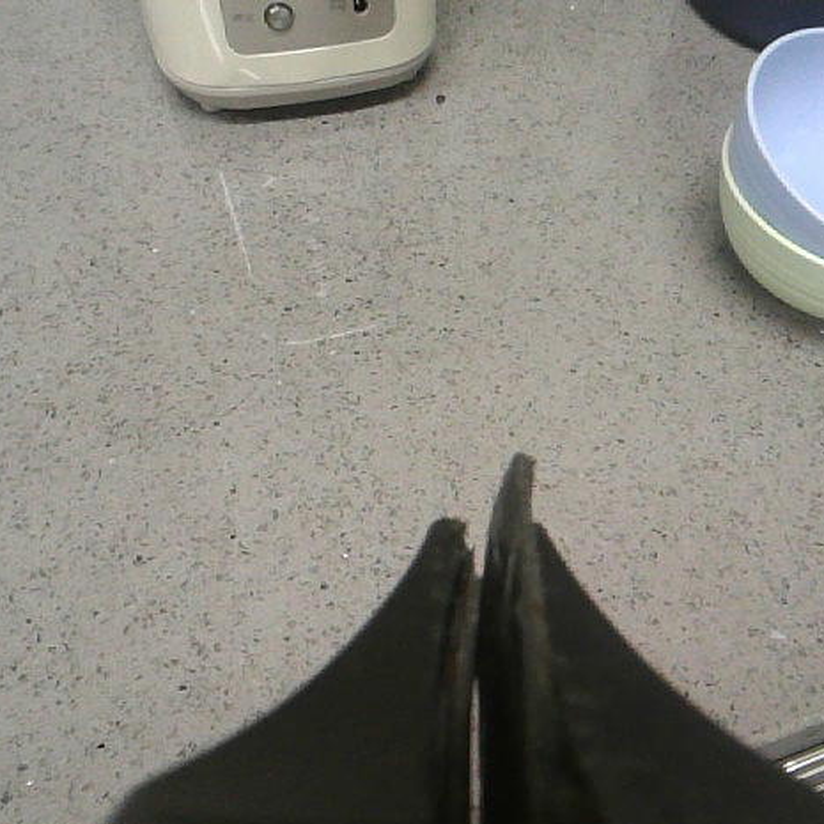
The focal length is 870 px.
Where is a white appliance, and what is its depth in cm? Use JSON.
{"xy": [236, 54], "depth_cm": 43.0}
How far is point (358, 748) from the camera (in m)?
0.063
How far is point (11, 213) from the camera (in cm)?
41.9
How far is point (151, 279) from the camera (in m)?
0.399
